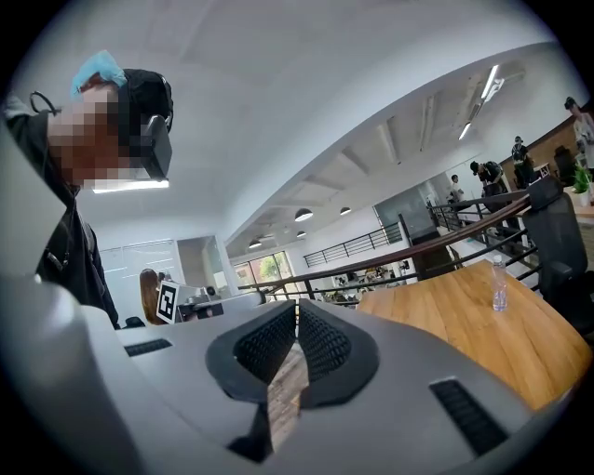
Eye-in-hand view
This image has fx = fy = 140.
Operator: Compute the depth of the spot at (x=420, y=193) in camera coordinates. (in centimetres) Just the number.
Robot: 448
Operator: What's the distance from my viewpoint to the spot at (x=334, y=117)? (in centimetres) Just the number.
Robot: 102
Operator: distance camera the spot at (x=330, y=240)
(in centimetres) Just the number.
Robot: 706
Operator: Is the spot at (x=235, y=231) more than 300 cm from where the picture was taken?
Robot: no
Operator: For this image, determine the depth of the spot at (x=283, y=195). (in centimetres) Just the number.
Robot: 177
